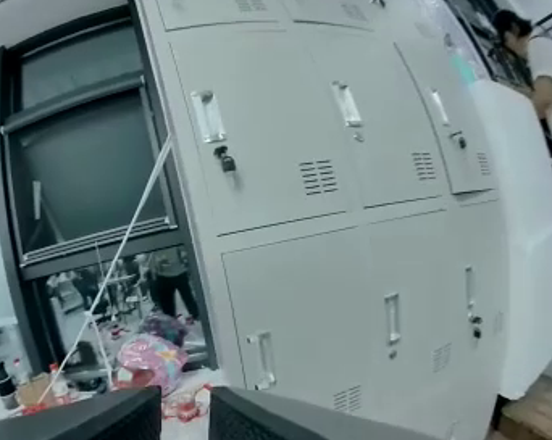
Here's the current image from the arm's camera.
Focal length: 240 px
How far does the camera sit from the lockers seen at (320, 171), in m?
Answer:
0.488 m or so.
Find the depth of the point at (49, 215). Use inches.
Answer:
The depth is 37.2 in.
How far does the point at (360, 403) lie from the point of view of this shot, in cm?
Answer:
Depth: 45.4 cm.
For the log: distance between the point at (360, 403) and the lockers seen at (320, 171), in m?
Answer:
Best guess: 0.480 m.
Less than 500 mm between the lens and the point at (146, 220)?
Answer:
Nope
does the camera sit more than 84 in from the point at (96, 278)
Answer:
Nope
